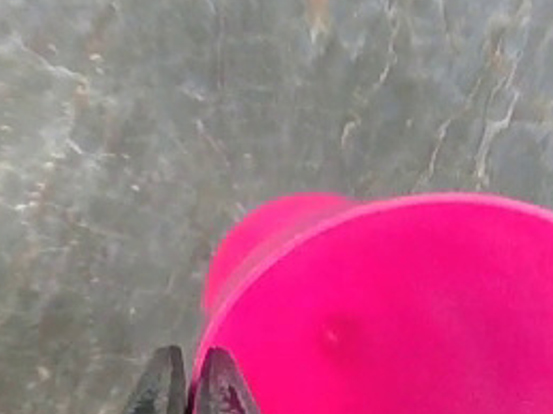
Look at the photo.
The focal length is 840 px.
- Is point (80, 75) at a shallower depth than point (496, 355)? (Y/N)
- N
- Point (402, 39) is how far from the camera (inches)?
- 15.7 inches
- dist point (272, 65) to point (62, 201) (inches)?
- 4.6 inches
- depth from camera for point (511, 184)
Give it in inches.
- 15.3 inches
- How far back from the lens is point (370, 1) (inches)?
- 15.8 inches
